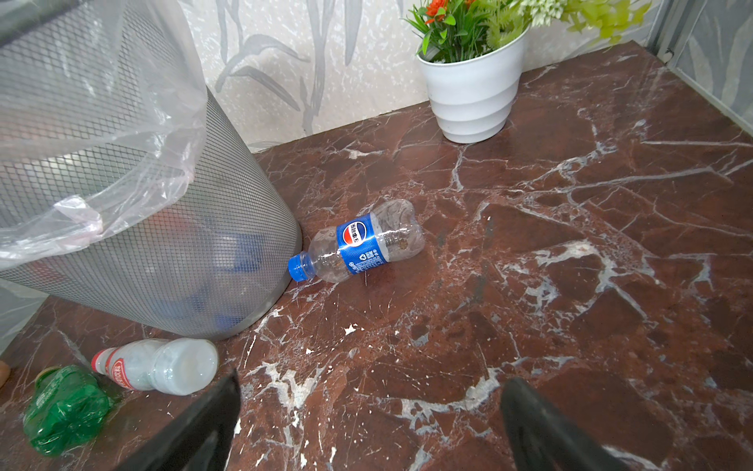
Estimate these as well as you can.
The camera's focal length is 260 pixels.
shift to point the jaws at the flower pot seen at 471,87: 5 inches to the right / 4 inches up
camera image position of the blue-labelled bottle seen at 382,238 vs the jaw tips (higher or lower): higher
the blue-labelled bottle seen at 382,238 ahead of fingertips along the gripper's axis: 7 inches
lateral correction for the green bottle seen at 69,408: 13 inches to the left
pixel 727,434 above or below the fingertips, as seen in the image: below
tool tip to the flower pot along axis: 11 inches
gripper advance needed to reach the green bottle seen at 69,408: 5 inches
